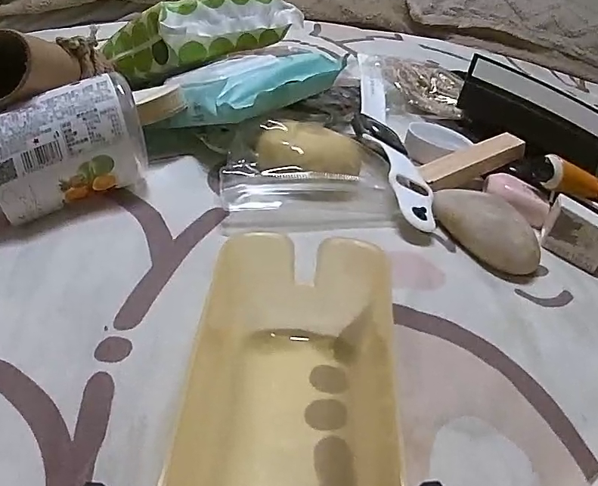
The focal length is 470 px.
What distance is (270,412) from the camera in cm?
13.4

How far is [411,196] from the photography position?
239 millimetres

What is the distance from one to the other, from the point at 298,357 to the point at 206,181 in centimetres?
13.8

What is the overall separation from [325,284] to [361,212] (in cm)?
9.7

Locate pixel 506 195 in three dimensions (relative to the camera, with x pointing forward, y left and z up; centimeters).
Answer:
(26.9, -12.8, 3.6)

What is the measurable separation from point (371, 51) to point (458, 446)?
1.780 ft

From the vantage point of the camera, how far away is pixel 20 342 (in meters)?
0.147

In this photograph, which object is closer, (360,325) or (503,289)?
(360,325)

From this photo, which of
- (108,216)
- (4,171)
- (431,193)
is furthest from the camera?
(431,193)

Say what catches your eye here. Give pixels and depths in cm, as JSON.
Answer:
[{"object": "yellow tray", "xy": [285, 454], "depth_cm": 12.2}]

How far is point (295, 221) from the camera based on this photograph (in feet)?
0.748

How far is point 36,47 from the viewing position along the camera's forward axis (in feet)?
0.659

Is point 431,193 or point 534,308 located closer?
point 534,308

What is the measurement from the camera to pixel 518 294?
0.209 metres

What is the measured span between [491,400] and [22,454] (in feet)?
0.515

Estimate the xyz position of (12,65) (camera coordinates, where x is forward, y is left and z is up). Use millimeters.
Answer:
(197, 141, 103)

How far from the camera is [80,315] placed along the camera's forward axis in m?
0.161

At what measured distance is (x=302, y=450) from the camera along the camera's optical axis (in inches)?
4.88
